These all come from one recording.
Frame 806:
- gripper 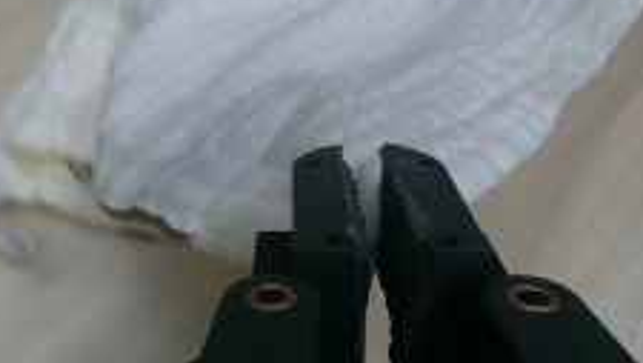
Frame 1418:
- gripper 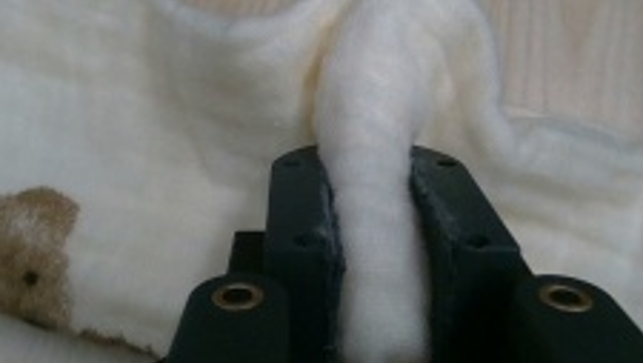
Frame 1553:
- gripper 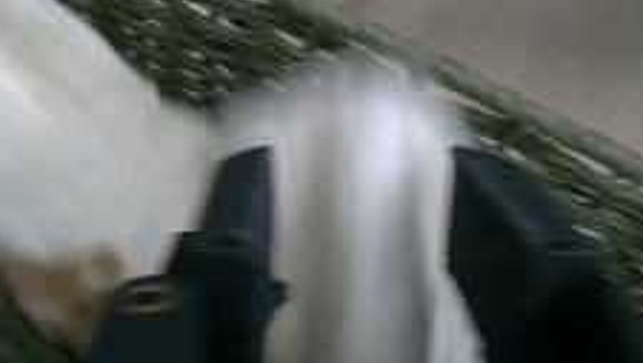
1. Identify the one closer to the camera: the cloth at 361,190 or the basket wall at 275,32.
The cloth.
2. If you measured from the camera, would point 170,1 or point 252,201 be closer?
Point 252,201.
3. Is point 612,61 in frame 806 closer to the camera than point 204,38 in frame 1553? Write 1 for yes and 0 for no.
0
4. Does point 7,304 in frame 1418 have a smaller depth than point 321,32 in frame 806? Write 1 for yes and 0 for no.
1
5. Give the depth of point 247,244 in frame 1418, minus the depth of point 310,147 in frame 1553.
-2 inches.
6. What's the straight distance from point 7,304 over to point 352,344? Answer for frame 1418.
2 inches.
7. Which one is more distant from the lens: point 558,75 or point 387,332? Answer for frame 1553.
Point 558,75.
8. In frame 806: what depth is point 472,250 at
3 inches.
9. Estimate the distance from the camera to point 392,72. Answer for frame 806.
8 inches.
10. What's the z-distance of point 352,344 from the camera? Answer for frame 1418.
3 inches.
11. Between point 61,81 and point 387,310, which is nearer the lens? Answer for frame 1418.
Point 387,310.
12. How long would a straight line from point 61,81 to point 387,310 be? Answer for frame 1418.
3 inches.
